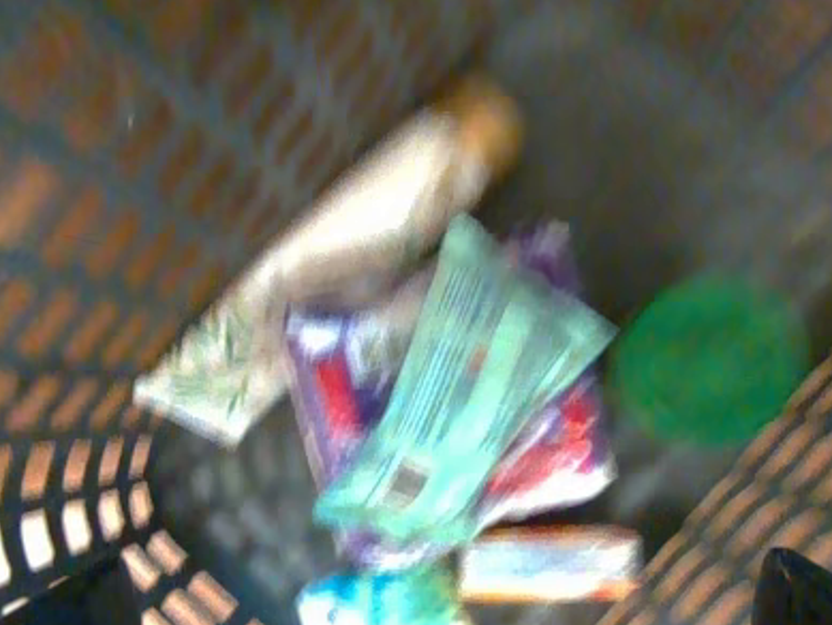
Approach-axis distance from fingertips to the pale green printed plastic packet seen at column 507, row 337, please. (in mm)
About 169 mm, forward only.
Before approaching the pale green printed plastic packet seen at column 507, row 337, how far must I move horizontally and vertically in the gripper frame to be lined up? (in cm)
It's 2.2 cm right and 4.1 cm down in the gripper's frame.
